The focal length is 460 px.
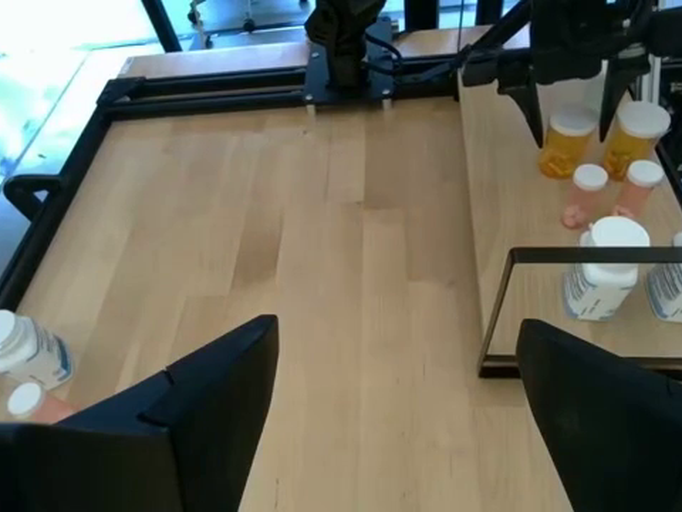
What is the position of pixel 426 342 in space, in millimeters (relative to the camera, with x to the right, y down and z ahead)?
(82, 81, 431)

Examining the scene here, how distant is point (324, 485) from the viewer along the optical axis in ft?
1.210

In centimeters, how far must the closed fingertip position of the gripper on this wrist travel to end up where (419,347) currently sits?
33.2

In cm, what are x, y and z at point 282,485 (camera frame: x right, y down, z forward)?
(-4.8, 18.7, 37.3)

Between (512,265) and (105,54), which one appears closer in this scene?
(512,265)

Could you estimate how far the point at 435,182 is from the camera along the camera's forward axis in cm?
55.0

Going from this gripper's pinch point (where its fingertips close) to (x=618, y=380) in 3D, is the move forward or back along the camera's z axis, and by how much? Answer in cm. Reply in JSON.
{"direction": "back", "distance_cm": 3.8}

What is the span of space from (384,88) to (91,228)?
42.2cm

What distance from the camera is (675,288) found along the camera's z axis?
339mm

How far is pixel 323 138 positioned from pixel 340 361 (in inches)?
12.69

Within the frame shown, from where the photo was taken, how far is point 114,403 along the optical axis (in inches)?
2.60

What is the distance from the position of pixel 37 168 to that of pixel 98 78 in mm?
660

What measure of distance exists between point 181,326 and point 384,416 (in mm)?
227

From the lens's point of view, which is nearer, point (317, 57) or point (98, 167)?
point (98, 167)

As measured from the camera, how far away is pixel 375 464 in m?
0.374

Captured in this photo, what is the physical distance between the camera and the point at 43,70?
261.6 centimetres

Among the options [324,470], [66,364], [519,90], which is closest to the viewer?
[324,470]

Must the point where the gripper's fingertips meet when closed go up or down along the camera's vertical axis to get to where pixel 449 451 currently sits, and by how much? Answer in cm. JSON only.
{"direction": "down", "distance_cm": 14.0}

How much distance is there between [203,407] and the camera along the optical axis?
0.069 m

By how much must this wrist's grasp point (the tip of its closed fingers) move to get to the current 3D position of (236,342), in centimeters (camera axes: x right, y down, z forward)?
(-3.4, -0.4, -2.0)

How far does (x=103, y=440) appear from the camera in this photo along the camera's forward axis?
0.047 m

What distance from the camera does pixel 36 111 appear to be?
7.807ft

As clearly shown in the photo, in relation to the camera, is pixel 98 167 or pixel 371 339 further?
pixel 98 167

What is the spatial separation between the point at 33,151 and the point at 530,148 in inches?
93.51

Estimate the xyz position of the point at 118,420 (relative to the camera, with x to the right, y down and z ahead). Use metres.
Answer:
(-0.029, 0.022, 0.061)

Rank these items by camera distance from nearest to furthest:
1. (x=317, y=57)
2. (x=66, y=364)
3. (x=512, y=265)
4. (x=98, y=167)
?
(x=512, y=265), (x=66, y=364), (x=98, y=167), (x=317, y=57)

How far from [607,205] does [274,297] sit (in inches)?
13.64
